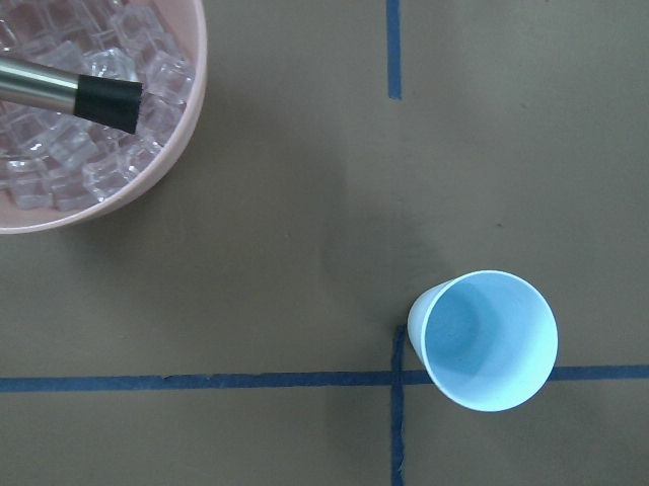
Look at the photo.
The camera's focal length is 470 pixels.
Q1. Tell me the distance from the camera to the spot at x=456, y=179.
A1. 13.8 inches

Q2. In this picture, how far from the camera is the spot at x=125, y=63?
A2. 12.2 inches

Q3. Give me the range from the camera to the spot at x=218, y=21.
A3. 13.6 inches

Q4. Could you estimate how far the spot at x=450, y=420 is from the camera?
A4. 13.5 inches

